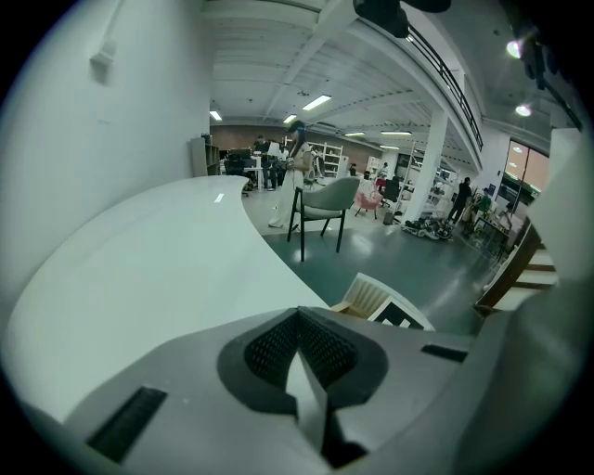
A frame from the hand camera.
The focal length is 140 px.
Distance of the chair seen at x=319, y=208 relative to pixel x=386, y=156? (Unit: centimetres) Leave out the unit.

647.0

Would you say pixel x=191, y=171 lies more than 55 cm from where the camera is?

Yes

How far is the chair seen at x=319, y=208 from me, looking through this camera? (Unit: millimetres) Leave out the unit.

1043

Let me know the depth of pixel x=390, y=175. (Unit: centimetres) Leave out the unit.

503.0

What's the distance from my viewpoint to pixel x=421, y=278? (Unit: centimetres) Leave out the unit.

119.9

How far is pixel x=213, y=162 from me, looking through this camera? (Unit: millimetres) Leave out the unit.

1434

